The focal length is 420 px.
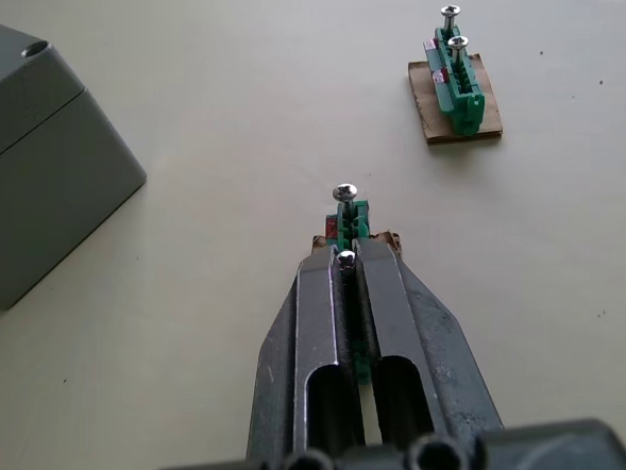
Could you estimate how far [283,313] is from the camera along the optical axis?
7.7 centimetres

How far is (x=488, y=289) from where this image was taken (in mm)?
114

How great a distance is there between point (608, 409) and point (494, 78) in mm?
125

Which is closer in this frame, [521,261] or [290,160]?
[521,261]

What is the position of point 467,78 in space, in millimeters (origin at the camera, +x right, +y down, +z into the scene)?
(52, -53, 141)

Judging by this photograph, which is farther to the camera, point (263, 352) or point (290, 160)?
point (290, 160)

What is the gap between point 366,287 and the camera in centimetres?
7.6

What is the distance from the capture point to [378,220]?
13.6 cm

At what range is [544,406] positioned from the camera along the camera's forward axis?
97 millimetres

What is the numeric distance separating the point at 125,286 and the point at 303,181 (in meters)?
0.071

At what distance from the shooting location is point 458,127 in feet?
0.476

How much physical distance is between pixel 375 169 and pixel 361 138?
0.017 metres

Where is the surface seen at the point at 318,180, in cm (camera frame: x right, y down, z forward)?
(0.2, -2.0, 15.1)

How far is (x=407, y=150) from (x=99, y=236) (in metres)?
0.118

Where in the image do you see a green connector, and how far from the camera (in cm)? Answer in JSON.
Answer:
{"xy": [350, 216], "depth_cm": 11.6}

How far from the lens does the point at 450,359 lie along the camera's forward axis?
0.062 meters

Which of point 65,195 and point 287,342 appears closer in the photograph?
point 287,342

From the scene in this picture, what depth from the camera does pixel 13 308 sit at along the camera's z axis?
144 millimetres
